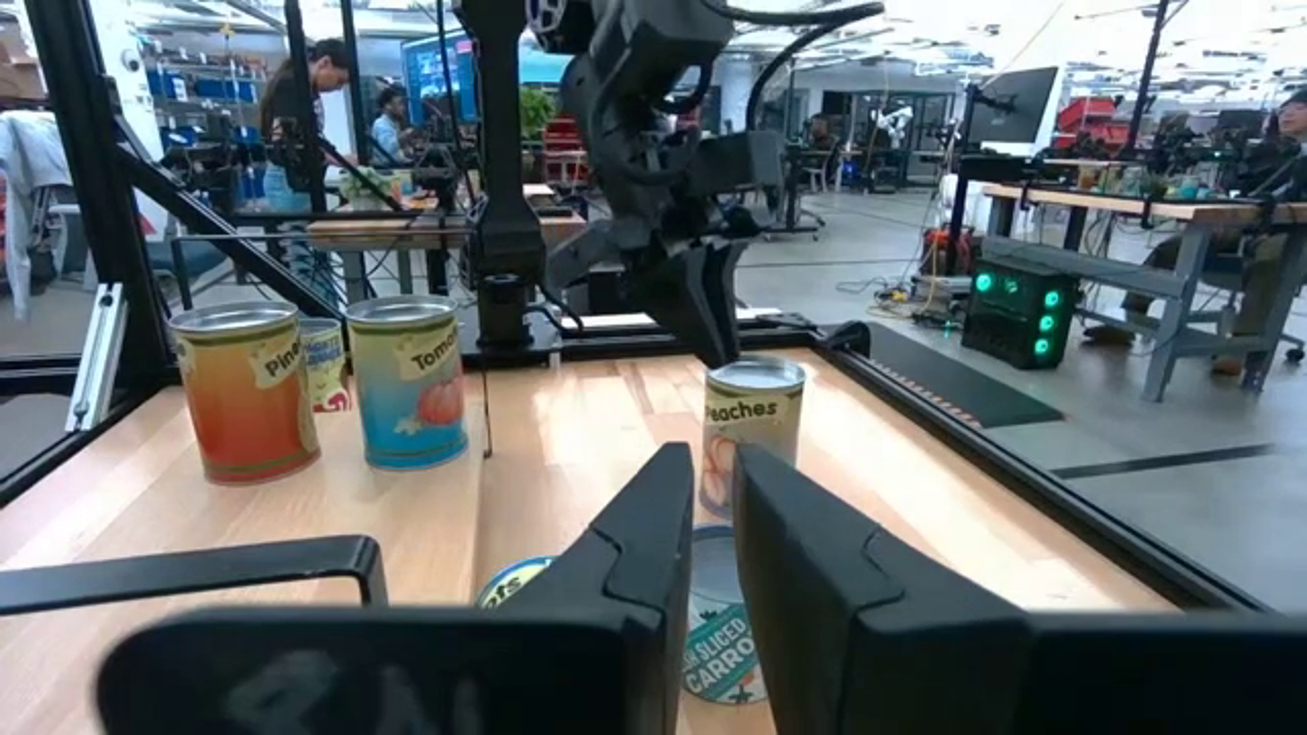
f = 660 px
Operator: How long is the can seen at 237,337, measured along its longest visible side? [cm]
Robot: 11.0 centimeters
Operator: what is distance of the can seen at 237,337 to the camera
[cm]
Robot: 37.9 centimeters
